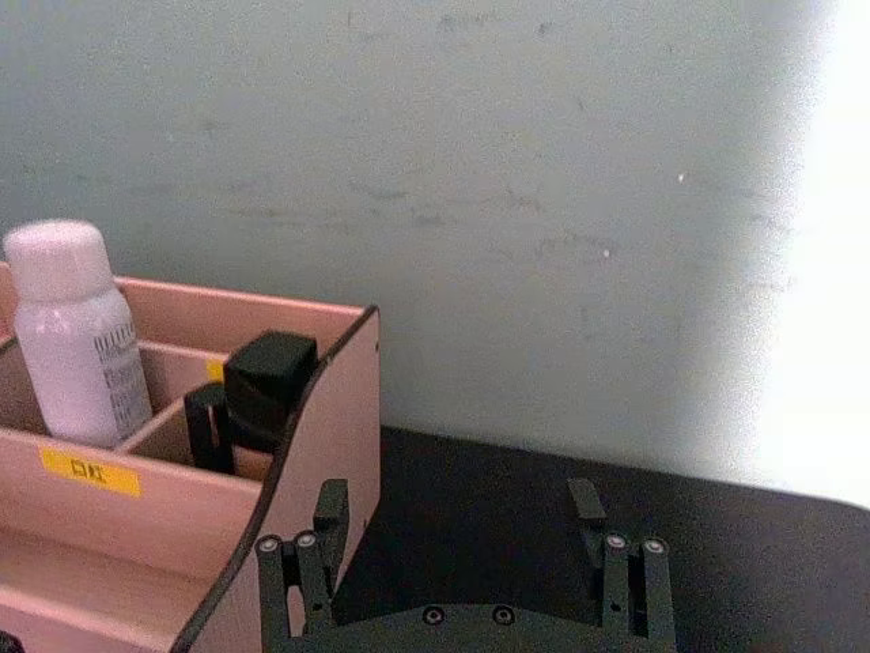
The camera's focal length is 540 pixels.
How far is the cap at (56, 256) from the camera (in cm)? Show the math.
Actual size ≈ 3.5 cm
Edge pixels: (48, 220), (67, 300)
Size in pixels = √((67 − 48)² + (300 − 220)²) = 82 px
Distance = focal length × actual size ÷ size in pixels = 540 × 3.5 ÷ 82 = 23.0 cm
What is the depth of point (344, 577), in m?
0.298
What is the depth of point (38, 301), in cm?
21.9
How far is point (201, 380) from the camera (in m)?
0.271
